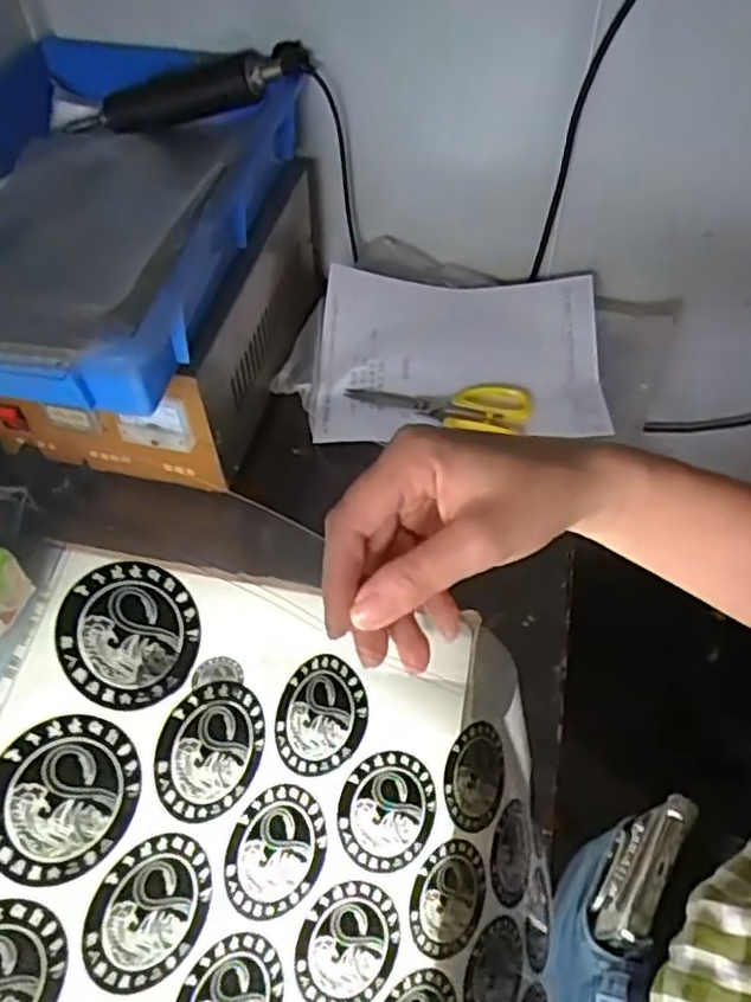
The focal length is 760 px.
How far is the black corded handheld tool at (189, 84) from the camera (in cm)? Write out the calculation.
Opposite edges: (61, 130), (313, 60)
Actual span across the line of sight ≈ 23.5 cm
Span in pixels = √((313 - 61)² + (130 - 60)²) = 262 px
Depth = focal length × actual span / span in pixels = 760 × 23.5 / 262 = 68.2 cm
